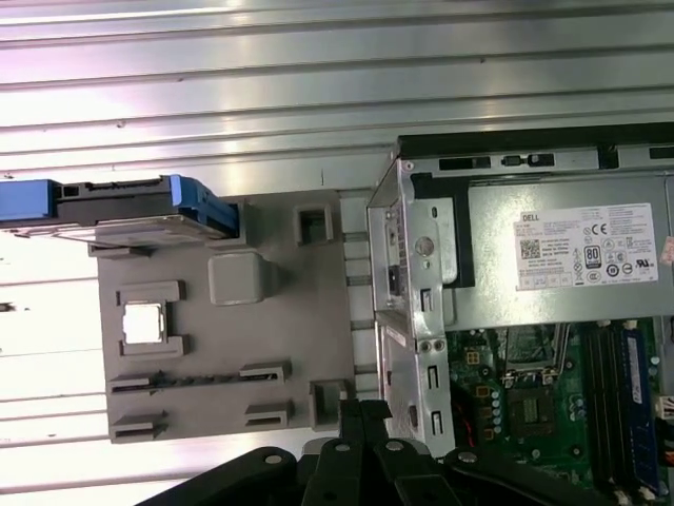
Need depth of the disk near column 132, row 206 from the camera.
about 8.8 in
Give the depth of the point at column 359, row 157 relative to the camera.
about 15.0 in
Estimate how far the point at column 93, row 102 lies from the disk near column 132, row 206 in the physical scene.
about 8.9 in
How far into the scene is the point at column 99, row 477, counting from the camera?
about 14.4 in
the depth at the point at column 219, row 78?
about 15.0 in
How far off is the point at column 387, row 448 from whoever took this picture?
about 4.6 in
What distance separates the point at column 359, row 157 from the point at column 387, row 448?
about 11.9 in
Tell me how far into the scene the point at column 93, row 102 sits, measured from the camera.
about 15.0 in
